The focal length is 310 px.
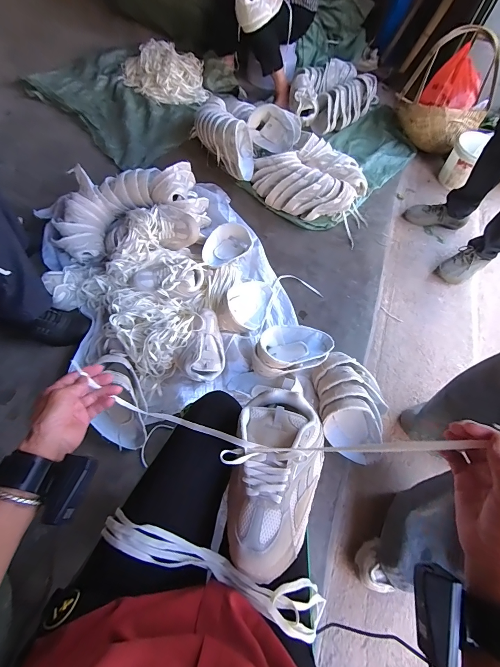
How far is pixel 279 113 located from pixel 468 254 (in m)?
0.940

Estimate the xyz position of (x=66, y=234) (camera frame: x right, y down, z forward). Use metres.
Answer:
(-0.635, -0.341, 1.089)

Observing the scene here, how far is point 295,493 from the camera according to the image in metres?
0.419

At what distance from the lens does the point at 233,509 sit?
16.81 inches

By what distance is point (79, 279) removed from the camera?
1099 mm

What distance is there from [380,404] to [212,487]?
654 mm

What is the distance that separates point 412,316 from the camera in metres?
1.159

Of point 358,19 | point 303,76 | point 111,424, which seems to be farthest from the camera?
point 358,19

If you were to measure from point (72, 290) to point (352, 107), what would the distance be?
161.8cm

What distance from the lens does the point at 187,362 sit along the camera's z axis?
2.903 ft

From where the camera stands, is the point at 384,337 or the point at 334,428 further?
the point at 384,337

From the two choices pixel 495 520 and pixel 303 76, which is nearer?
pixel 495 520

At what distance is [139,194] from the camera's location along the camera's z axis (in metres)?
1.157

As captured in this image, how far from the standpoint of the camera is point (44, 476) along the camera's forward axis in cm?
34.0

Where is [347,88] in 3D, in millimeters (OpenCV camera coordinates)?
(495, -1243, 1594)

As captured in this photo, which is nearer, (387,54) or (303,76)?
(303,76)

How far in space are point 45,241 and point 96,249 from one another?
0.265m

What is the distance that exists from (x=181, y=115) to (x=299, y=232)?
3.365ft

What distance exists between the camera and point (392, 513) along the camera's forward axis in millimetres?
804

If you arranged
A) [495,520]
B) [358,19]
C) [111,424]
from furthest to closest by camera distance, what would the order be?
[358,19] > [111,424] > [495,520]

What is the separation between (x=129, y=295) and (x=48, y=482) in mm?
720

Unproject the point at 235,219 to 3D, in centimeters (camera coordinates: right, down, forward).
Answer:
(-5.9, -45.8, 126.5)

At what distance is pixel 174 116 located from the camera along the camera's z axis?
167.3 centimetres
